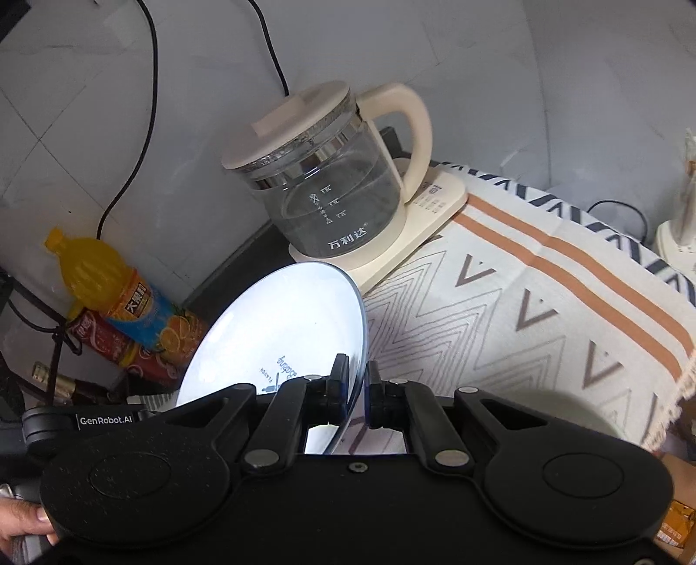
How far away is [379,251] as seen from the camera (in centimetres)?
34.5

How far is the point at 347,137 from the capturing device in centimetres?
26.6

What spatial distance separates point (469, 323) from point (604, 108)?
74.1 cm

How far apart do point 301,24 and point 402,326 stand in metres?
0.411

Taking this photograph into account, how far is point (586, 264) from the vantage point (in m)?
0.256

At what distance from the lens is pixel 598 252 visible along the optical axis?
25.5 centimetres

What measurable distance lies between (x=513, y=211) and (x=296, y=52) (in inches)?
13.67

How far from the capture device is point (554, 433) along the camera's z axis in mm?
58

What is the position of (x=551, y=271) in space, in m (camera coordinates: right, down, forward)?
(0.186, -0.015, 0.271)

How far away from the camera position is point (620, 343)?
0.678 feet

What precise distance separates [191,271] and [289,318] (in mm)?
310

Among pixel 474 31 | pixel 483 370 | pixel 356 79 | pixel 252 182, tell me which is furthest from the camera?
pixel 474 31

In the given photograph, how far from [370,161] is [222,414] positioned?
0.272 metres

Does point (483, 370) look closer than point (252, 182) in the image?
Yes

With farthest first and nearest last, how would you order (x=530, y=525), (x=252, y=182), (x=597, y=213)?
(x=597, y=213)
(x=252, y=182)
(x=530, y=525)

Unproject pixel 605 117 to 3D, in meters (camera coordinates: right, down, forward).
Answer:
(0.624, -0.427, 0.550)

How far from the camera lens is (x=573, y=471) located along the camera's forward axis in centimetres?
4.5

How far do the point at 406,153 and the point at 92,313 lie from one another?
1.739 feet

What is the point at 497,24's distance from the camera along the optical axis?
0.476m

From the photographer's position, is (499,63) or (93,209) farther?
(499,63)

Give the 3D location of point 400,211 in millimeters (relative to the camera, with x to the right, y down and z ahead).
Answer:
(48, -84, 348)

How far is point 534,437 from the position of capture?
0.190ft

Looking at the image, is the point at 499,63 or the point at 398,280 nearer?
the point at 398,280
